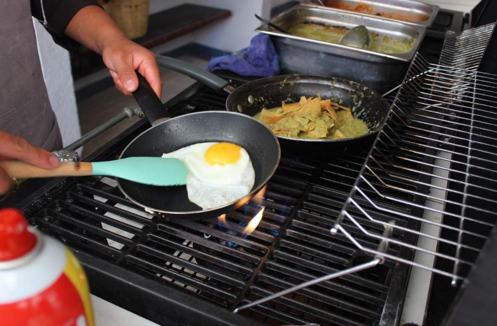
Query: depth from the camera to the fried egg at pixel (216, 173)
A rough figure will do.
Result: It's 83 cm away.
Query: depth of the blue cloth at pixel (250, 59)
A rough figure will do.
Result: It's 114 cm away.
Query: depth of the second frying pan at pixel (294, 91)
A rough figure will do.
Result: It's 106 cm away.
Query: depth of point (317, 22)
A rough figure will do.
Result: It's 134 cm away.
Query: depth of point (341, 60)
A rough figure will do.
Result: It's 110 cm away.
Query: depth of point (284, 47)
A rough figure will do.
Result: It's 115 cm away.
